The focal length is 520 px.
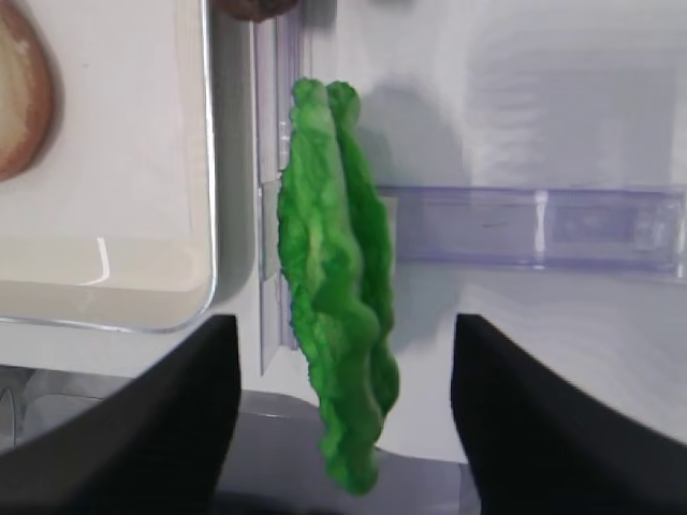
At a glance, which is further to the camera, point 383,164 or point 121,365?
point 121,365

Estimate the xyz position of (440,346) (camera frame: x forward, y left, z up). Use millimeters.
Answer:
(238, -43, -48)

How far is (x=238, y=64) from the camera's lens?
0.735 ft

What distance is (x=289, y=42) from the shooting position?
0.219 meters

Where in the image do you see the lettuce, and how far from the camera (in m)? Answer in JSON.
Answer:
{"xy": [334, 323], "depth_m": 0.110}

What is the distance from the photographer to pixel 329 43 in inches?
8.54

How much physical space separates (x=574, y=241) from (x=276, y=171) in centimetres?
13.0

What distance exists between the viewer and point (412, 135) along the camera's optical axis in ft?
0.719

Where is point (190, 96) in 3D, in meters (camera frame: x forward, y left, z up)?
(0.228, 0.068, 0.063)

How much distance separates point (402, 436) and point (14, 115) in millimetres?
224

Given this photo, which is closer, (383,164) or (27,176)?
(383,164)

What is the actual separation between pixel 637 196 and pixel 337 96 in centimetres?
13.4

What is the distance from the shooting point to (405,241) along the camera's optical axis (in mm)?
229

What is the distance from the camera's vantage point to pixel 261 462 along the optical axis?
0.530 metres

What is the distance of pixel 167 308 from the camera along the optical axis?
0.782ft

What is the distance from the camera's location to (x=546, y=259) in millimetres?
222

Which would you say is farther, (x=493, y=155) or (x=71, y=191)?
(x=71, y=191)

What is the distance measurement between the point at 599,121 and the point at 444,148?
6.0 centimetres
